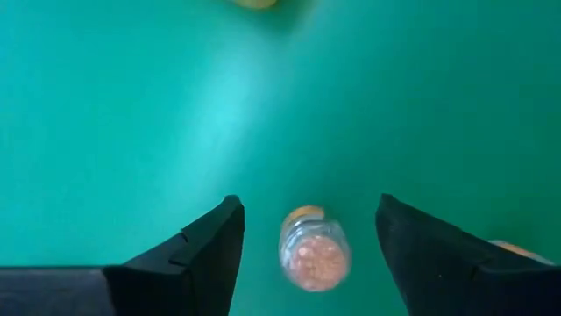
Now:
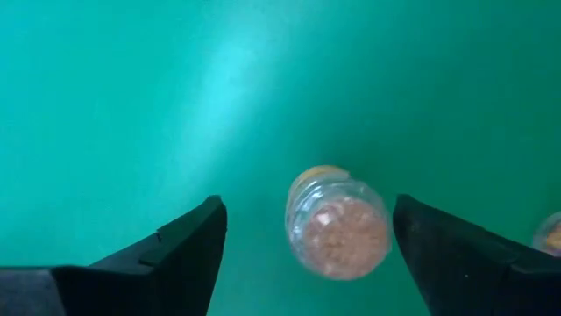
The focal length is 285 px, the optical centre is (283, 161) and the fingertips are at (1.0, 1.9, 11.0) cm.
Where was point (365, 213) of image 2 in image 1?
[330, 247]
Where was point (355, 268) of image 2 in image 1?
[324, 283]
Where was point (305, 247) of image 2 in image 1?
[291, 269]
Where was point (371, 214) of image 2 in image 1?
[334, 247]
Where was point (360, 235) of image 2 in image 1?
[328, 261]
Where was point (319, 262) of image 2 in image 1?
[300, 279]
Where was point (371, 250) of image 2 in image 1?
[334, 272]
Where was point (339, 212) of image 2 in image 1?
[313, 245]
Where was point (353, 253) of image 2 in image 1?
[323, 273]
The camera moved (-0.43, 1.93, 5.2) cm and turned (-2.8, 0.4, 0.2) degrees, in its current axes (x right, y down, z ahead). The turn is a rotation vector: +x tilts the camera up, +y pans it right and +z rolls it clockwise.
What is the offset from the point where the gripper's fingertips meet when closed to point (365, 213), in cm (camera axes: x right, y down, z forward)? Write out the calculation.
In image 1: (330, 247)
Lens distortion: small
Without the rotation = (330, 247) rotated by (2.8, -0.4, -0.2) degrees = (328, 232)
Disparity in x = 328 - 365 = -37 px
Pixels from centre = 328 - 283 = 45 px
Depth = (focal length * move right - pixels from centre * move ahead) / disparity = (285 * (-0.43) - 45 * 5.2) / (-37) = (-122.55 - 234) / (-37) = -356.55 / (-37) = 9.6 cm
Right of the camera = (x - centre x) * depth / focal length = (365 - 283) * 9.6 / 285 = 2.8 cm
Down from the camera = (y - centre y) * depth / focal length = (213 - 161) * 9.6 / 285 = 1.8 cm
Offset = (right, down, depth) - fingertips = (2.8, 1.8, 9.6) - (1.0, 1.9, 11.0) = (1.8, -0.1, -1.4) cm
Would closing now pinch that exact spot? yes
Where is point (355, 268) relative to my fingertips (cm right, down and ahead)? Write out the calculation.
In image 1: (324, 283)
Lens distortion: small
Without the rotation = (324, 283) rotated by (2.8, -0.4, -0.2) degrees = (322, 267)
Disparity in x = 322 - 355 = -33 px
Pixels from centre = 322 - 283 = 39 px
Depth = (focal length * move right - pixels from centre * move ahead) / disparity = (285 * (-0.43) - 39 * 5.2) / (-33) = (-122.55 - 202.8) / (-33) = -325.35 / (-33) = 9.9 cm
Right of the camera = (x - centre x) * depth / focal length = (355 - 283) * 9.9 / 285 = 2.5 cm
Down from the camera = (y - centre y) * depth / focal length = (268 - 161) * 9.9 / 285 = 3.7 cm
Offset = (right, down, depth) - fingertips = (2.5, 3.7, 9.9) - (1.0, 1.9, 11.0) = (1.5, 1.8, -1.1) cm
Would closing now pinch that exact spot? maybe
